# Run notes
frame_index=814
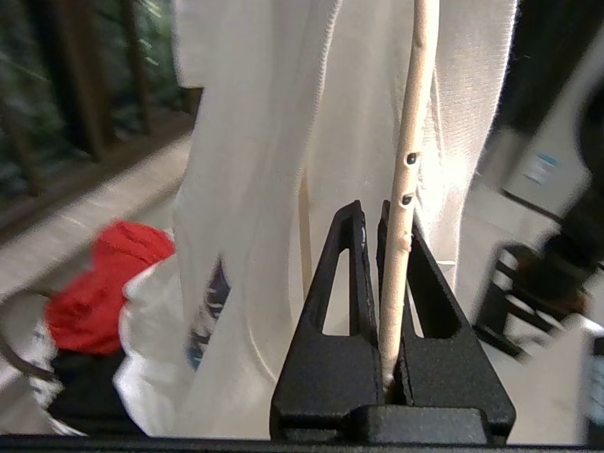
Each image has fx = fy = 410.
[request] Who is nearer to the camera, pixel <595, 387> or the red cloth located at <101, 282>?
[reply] Pixel <595, 387>.
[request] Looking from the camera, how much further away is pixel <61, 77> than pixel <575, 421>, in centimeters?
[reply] Roughly 51.1cm.
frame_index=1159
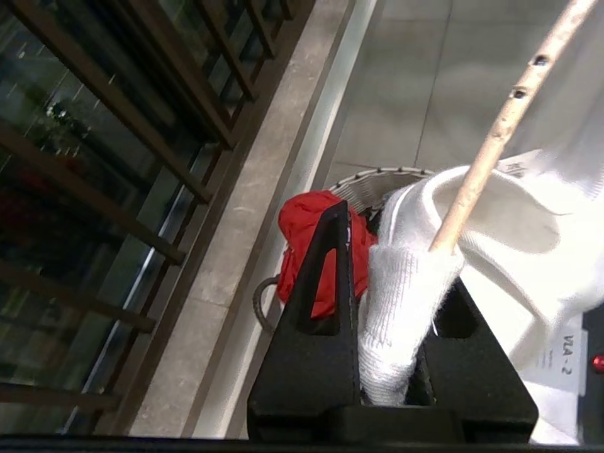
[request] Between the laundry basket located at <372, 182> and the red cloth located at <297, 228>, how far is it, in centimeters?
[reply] Roughly 17.8cm.
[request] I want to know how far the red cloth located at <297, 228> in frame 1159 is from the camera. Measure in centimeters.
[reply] Roughly 69.4cm.
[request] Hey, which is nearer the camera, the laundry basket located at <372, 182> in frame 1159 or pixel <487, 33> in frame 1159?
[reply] The laundry basket located at <372, 182> in frame 1159.
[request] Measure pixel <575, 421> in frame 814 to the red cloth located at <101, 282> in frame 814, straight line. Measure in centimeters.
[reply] Roughly 60.2cm.
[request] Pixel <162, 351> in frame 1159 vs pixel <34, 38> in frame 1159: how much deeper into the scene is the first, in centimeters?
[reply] Roughly 21.8cm.
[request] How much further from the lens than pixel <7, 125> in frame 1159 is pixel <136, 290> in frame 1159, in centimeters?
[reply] Roughly 22.7cm.
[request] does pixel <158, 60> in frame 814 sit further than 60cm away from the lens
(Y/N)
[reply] Y.
